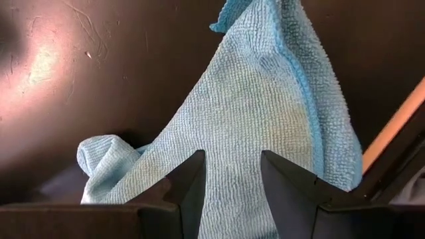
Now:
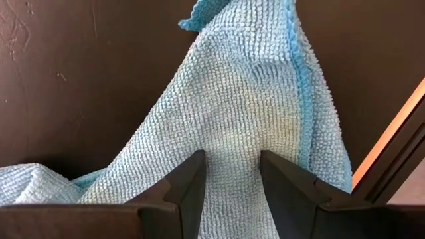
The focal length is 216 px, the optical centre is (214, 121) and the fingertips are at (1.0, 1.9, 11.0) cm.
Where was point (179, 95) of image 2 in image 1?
[208, 81]
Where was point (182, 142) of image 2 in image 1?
[207, 120]
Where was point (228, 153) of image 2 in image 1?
[245, 134]
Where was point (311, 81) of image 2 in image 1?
[306, 71]
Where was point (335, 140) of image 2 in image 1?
[344, 124]
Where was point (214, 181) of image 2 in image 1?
[231, 158]
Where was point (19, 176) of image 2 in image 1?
[104, 143]
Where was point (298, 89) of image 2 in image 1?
[296, 77]
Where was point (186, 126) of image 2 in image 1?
[212, 107]
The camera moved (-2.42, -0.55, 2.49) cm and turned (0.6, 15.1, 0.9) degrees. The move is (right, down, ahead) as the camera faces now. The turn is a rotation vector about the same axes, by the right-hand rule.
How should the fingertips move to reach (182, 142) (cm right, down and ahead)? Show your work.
Same point in image 1: (207, 120)
Lens distortion: small
Corrected for the turn = (207, 120) rotated by (-0.6, -15.1, -0.9) degrees = (148, 123)
Parallax in x = 148 − 182 = -34 px
Pixels from centre = 148 − 214 = -66 px
Depth = (focal length × move right − pixels from centre × move ahead) / parallax = (216 × (-2.42) − (-66) × 2.49) / (-34) = (-522.72 − (-164.34)) / (-34) = -358.38 / (-34) = 10.5 cm
Right of the camera = (x − centre x) × depth / focal length = (182 − 214) × 10.5 / 216 = -1.6 cm
Down from the camera = (y − centre y) × depth / focal length = (142 − 121) × 10.5 / 216 = 1.0 cm
From the fingertips = (right, down, depth) − fingertips = (-1.6, 1.0, 10.5) − (1.0, 1.9, 11.0) = (-2.6, -0.9, -0.5) cm
Between the fingers? maybe
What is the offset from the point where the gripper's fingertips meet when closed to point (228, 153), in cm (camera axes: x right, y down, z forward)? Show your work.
Same point in image 1: (245, 134)
Lens distortion: small
Corrected for the turn = (245, 134) rotated by (-0.6, -15.1, -0.9) degrees = (188, 136)
Parallax in x = 188 − 228 = -40 px
Pixels from centre = 188 − 214 = -26 px
Depth = (focal length × move right − pixels from centre × move ahead) / parallax = (216 × (-2.42) − (-26) × 2.49) / (-40) = (-522.72 − (-64.74)) / (-40) = -457.98 / (-40) = 11.4 cm
Right of the camera = (x − centre x) × depth / focal length = (228 − 214) × 11.4 / 216 = 0.7 cm
Down from the camera = (y − centre y) × depth / focal length = (153 − 121) × 11.4 / 216 = 1.7 cm
From the fingertips = (right, down, depth) − fingertips = (0.7, 1.7, 11.4) − (1.0, 1.9, 11.0) = (-0.3, -0.2, 0.4) cm
Between the fingers? yes
